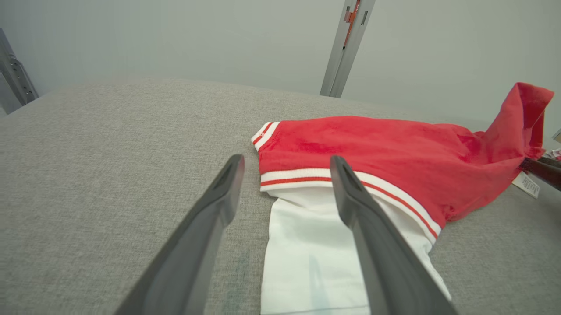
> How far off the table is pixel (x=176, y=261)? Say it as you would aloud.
eighty-nine millimetres
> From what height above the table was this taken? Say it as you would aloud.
one hundred fifty-five millimetres
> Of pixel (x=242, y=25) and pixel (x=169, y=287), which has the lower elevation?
pixel (x=242, y=25)
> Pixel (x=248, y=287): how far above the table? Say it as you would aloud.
zero millimetres
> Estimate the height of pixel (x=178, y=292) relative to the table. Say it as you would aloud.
eighty-six millimetres
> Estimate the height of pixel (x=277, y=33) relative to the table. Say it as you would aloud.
nineteen millimetres
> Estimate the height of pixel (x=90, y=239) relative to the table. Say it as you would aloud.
zero millimetres
